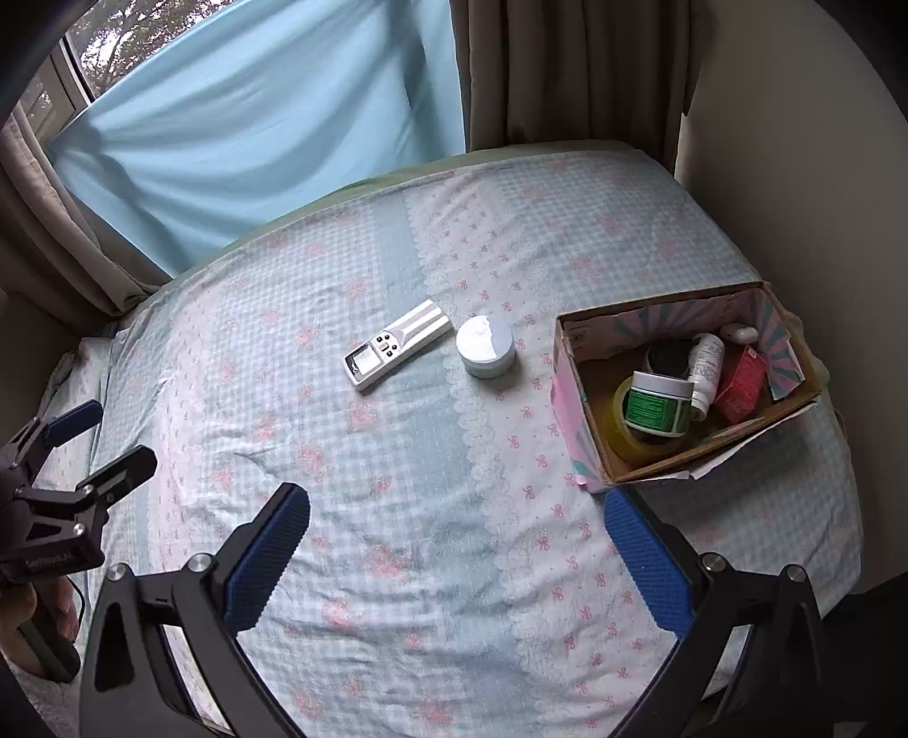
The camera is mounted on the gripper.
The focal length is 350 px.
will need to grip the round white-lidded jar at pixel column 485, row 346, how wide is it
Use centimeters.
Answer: approximately 7 centimeters
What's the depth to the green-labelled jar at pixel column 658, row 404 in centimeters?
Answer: approximately 29 centimeters
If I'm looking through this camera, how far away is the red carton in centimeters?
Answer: approximately 30 centimeters
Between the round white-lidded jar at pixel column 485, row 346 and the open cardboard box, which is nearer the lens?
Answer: the open cardboard box
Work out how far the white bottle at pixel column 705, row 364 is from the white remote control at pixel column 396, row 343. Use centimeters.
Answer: approximately 40 centimeters
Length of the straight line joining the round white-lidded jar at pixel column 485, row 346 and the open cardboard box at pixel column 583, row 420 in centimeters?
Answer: approximately 16 centimeters
